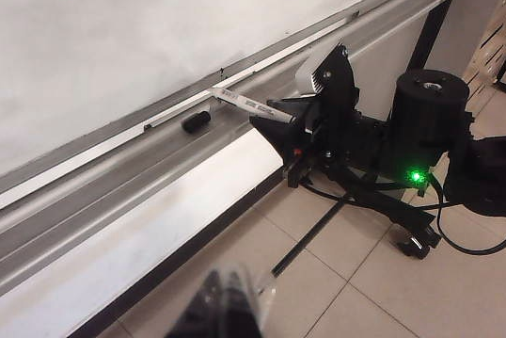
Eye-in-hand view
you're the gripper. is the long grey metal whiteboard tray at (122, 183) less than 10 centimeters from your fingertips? nope
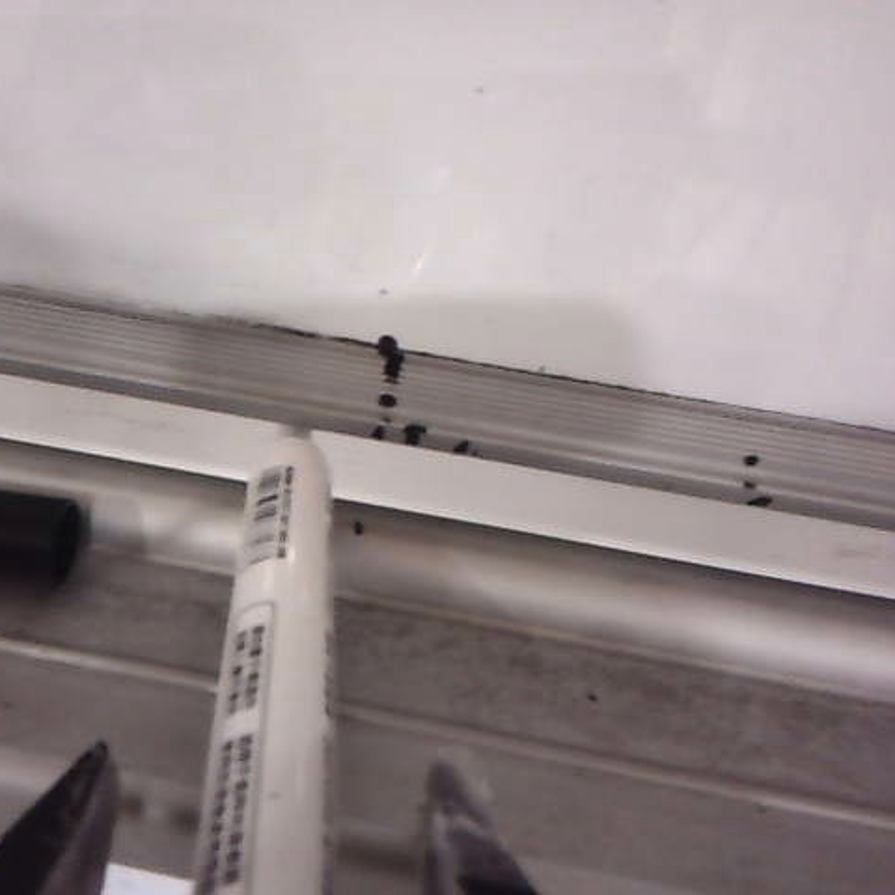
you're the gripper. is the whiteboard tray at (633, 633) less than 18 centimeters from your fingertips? yep
